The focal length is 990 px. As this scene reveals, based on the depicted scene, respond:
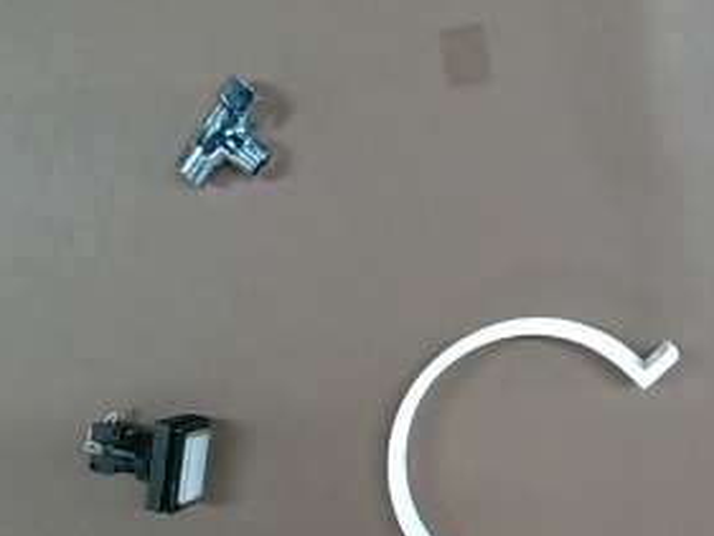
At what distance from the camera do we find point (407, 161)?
544 millimetres

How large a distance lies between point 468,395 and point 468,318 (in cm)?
4.2

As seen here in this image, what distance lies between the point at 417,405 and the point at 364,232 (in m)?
0.10

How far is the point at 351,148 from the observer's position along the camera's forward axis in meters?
0.55

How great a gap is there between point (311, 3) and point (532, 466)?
0.27 metres

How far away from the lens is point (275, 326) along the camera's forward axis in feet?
1.83

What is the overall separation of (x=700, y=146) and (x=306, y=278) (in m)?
0.22

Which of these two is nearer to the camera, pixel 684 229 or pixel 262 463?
pixel 684 229

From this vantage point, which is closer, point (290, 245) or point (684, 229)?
point (684, 229)

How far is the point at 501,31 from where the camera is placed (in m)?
0.54

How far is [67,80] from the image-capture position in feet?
1.88

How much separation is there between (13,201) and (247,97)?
0.467 ft

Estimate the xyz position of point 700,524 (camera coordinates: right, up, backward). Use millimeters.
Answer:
(192, -143, -521)

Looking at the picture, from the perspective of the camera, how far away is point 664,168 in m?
0.52

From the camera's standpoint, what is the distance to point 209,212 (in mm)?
563

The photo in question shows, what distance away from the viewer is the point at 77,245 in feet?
1.89

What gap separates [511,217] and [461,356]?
0.265 feet

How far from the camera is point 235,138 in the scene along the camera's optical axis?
54.7 centimetres

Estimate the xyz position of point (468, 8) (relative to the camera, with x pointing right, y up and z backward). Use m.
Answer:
(0.060, 0.135, -0.537)

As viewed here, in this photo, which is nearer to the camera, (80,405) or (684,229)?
(684,229)

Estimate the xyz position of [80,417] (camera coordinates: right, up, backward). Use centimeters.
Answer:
(-15.3, -8.6, -57.8)
